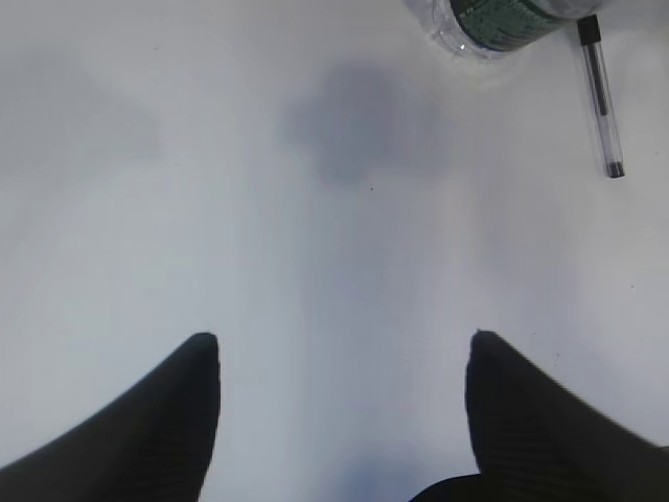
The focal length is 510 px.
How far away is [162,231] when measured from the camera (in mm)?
276

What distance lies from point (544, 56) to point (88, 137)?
10.51 inches

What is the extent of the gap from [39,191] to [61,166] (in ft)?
0.05

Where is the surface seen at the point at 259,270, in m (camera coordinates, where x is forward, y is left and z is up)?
(0.289, 0.042, -0.020)

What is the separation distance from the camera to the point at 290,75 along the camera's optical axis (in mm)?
285

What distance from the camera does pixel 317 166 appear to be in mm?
292

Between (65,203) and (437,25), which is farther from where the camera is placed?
(437,25)

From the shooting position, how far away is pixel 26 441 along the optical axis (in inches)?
10.58

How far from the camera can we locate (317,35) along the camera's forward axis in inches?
11.31

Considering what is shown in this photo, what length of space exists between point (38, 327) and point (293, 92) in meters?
0.18

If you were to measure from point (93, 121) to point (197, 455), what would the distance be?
214mm

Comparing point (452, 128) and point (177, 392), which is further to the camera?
point (452, 128)

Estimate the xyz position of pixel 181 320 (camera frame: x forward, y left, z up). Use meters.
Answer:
(0.281, 0.084, -0.047)

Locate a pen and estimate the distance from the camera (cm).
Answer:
[601, 94], 32.9 cm

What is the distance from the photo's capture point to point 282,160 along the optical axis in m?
0.29

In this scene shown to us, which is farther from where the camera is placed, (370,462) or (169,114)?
(370,462)

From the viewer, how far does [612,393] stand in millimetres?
347

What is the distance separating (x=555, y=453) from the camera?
0.08 meters
